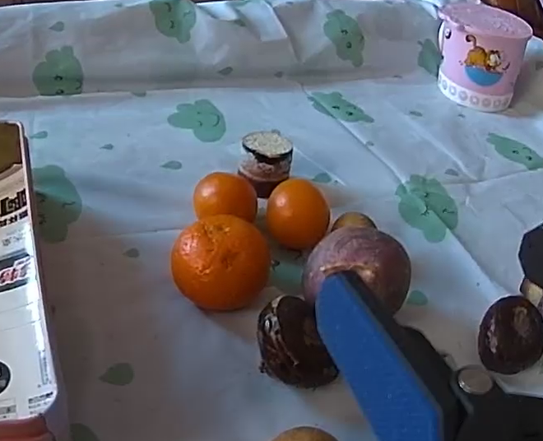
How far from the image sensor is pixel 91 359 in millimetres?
197

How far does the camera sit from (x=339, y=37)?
0.48 meters

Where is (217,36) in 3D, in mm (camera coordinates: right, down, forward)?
(-45, -166, 435)

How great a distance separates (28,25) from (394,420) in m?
0.43

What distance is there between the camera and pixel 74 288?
0.746 feet

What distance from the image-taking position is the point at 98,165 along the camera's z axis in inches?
12.24

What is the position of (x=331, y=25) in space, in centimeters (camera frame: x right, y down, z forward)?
(7.0, -19.2, 48.5)

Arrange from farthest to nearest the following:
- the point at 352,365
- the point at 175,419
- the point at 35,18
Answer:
the point at 35,18
the point at 175,419
the point at 352,365

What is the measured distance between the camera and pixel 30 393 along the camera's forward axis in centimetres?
17.3

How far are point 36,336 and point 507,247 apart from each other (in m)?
0.27

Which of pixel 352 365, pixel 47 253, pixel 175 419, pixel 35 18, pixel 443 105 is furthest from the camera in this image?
pixel 443 105

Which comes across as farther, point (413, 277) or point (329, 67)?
point (329, 67)

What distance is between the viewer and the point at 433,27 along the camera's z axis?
541mm

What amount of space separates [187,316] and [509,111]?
0.41 meters

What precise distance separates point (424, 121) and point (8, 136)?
337 millimetres

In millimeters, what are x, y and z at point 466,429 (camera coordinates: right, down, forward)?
(32, 33, 70)

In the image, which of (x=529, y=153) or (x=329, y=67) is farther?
(x=329, y=67)

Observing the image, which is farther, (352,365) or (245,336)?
(245,336)

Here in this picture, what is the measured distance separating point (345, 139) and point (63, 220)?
0.22 m

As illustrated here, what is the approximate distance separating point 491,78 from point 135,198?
14.08 inches

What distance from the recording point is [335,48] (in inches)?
18.80

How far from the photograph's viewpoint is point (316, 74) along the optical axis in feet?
1.55

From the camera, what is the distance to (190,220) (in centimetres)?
28.2
